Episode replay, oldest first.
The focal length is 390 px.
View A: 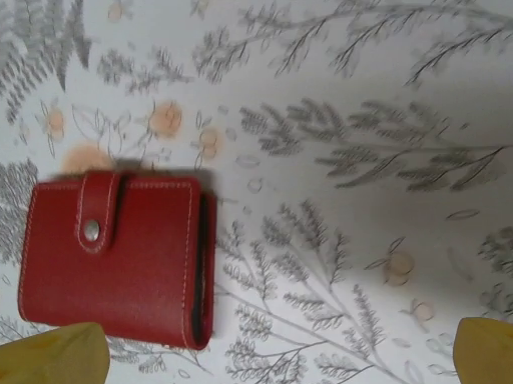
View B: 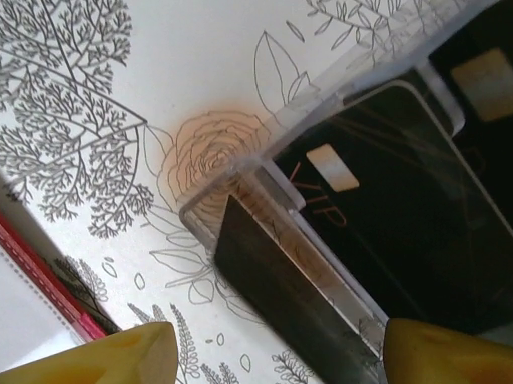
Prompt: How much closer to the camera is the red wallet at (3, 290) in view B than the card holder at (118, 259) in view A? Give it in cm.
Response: 6.4

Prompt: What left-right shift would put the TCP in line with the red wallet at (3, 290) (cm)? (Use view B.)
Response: 8.3 to the left

